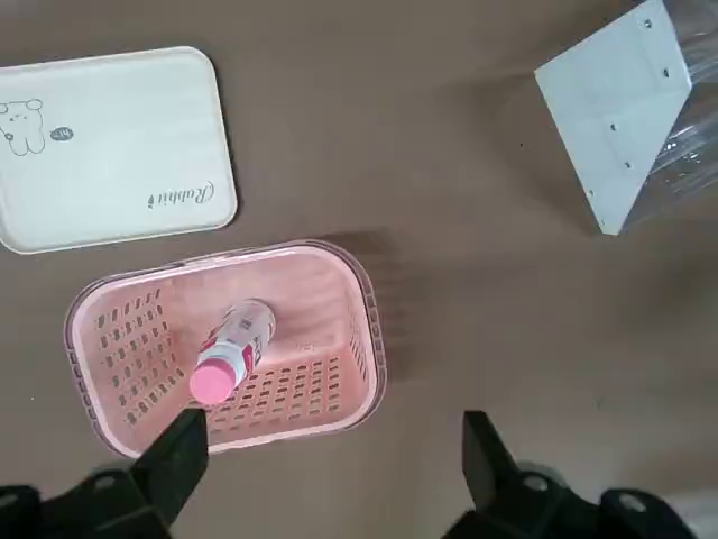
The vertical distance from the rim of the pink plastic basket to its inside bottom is 0.172 metres.
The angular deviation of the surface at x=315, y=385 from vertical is 5°.
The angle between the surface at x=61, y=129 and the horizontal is 0°.
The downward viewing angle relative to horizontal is 80°.
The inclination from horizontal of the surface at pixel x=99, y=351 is 85°.
